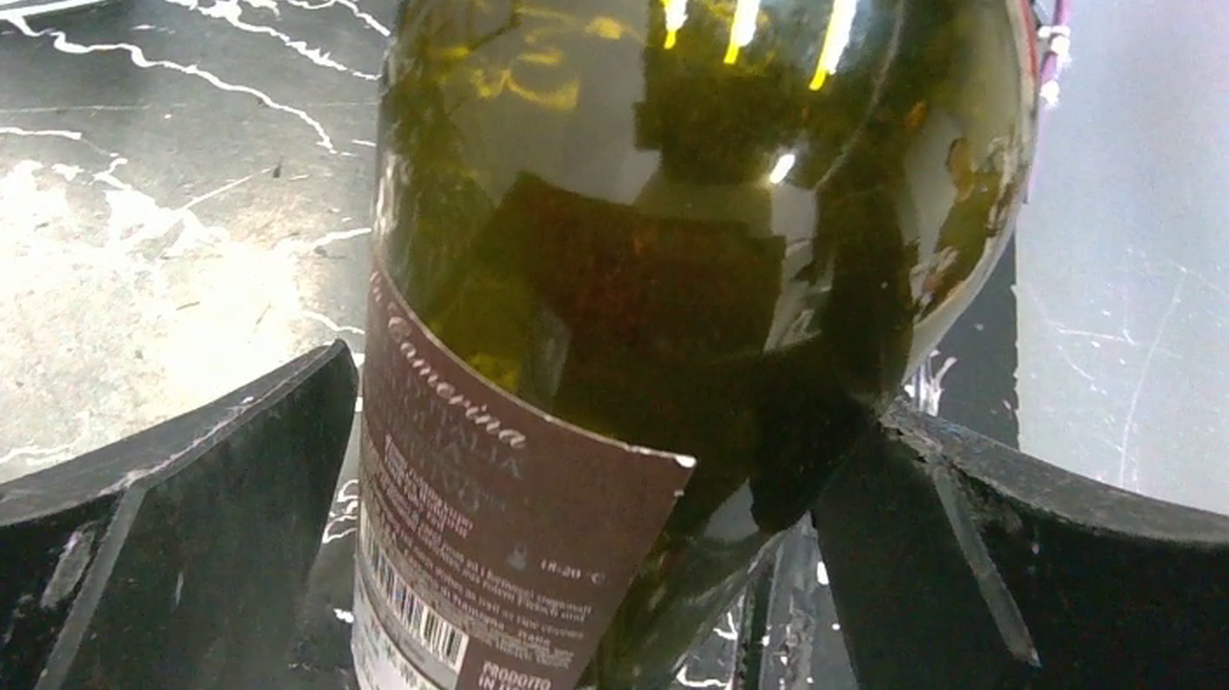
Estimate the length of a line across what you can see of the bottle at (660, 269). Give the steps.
Real size ≈ 6.5 cm
Edges: (374, 260), (982, 281)
Size in pixels = √((982 - 374)² + (281 - 260)²) = 608 px
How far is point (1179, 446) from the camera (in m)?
0.375
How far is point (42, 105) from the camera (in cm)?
25.1
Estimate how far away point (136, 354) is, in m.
0.237
